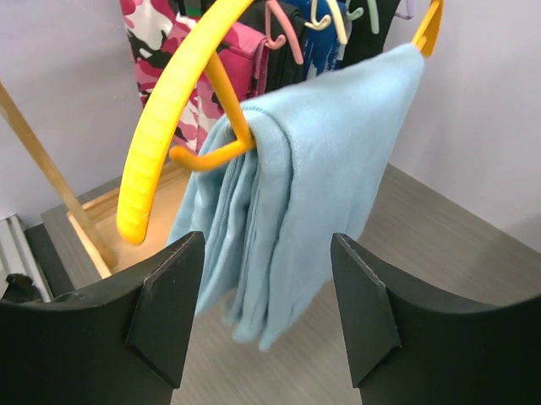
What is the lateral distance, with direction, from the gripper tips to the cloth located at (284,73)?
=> 2.0 cm right.
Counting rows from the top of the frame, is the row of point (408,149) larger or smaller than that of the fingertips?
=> Smaller.
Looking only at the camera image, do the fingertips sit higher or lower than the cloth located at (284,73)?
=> Lower.
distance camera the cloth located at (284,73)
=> 48.4 cm.
